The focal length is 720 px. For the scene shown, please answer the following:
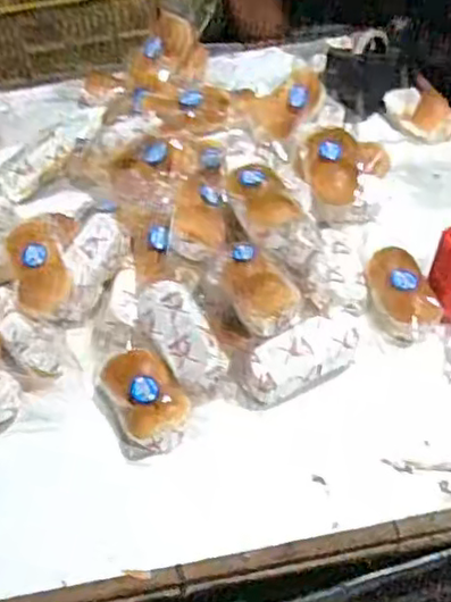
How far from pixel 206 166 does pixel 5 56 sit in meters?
0.631

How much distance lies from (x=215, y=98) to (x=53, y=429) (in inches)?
25.90

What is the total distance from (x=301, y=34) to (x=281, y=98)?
1.507 feet

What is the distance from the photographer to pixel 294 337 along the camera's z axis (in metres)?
0.805

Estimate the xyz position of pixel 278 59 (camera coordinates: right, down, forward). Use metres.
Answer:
(0.108, -0.474, 1.551)

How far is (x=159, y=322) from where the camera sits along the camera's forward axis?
83.2 centimetres

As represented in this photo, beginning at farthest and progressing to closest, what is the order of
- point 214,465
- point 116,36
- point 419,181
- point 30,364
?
point 116,36, point 419,181, point 30,364, point 214,465

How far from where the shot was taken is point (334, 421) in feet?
2.525

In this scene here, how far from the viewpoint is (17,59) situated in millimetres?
1525

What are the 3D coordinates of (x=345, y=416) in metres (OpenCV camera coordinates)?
(0.132, 0.127, 0.776)

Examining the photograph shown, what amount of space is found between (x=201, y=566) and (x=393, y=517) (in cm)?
19.5

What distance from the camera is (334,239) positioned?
3.197ft

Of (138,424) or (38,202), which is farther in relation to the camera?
(38,202)

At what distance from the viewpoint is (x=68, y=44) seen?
157.4 cm

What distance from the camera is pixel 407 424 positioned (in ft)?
2.523

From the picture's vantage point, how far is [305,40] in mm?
1599

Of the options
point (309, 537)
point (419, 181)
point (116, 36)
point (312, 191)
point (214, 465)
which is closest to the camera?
point (309, 537)

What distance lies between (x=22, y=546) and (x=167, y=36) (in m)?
0.933

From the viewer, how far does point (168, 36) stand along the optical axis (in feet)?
4.336

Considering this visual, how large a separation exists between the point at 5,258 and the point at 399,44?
839mm

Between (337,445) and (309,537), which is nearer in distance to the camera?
(309,537)

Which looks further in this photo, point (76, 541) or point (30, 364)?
point (30, 364)

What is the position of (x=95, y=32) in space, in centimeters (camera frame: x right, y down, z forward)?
(-26.6, -53.8, 159.2)
